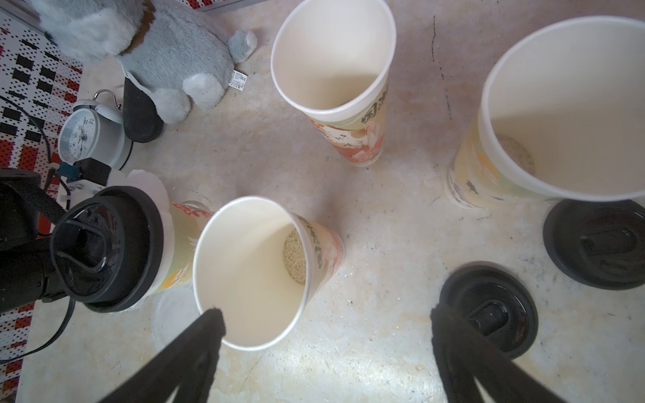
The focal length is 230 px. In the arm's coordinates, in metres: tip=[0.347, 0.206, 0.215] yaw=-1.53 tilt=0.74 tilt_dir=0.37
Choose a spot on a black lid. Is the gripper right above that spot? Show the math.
Black lid: at (482, 293)
Spot straight below the gripper: (372, 279)
Error right in the picture ≈ 0.115 m
Error up in the picture ≈ -0.009 m
Picture right, in the arm's axes = (cos(yaw), sin(yaw)) = (cos(-1.53), sin(-1.53)) = (0.041, -0.999)
Picture up, in the arm's axes = (-sin(yaw), cos(yaw)) = (0.999, 0.041)
Move = error right × picture right + error up × picture up = 0.115 × (0.041, -0.999) + (-0.009) × (0.999, 0.041) = (-0.004, -0.115) m
Goal = tip + move = (0.347, 0.206) + (-0.004, -0.115) = (0.343, 0.091) m
Length of the move = √((-0.004)² + (-0.115)²) = 0.115 m
Lined up (within 0.02 m)? 0.115 ≥ 0.02, so no
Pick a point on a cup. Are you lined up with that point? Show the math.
Cup: at (334, 45)
Spot straight below the gripper: (372, 279)
Error right in the picture ≈ -0.010 m
Error up in the picture ≈ 0.191 m
Picture right, in the arm's axes = (cos(yaw), sin(yaw)) = (cos(-1.53), sin(-1.53)) = (0.041, -0.999)
Picture up, in the arm's axes = (-sin(yaw), cos(yaw)) = (0.999, 0.041)
Move = error right × picture right + error up × picture up = -0.010 × (0.041, -0.999) + 0.191 × (0.999, 0.041) = (0.190, 0.018) m
Goal = tip + move = (0.347, 0.206) + (0.190, 0.018) = (0.537, 0.224) m
Length of the move = √(0.190² + 0.018²) = 0.191 m
Lined up (within 0.02 m)? 0.191 ≥ 0.02, so no
